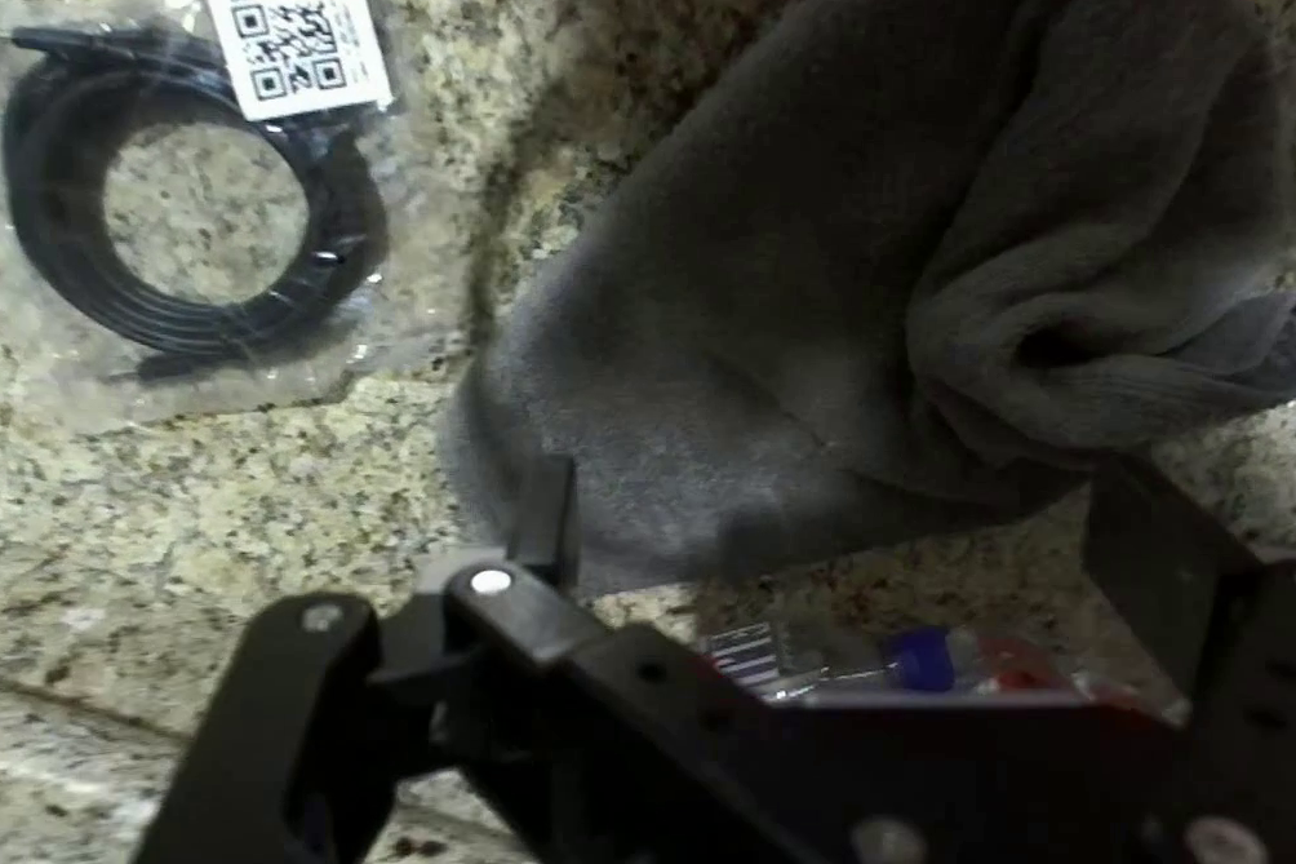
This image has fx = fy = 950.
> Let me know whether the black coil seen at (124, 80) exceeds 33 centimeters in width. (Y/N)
N
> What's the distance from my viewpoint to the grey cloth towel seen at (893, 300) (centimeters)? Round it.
36
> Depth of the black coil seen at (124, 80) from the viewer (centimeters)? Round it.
33
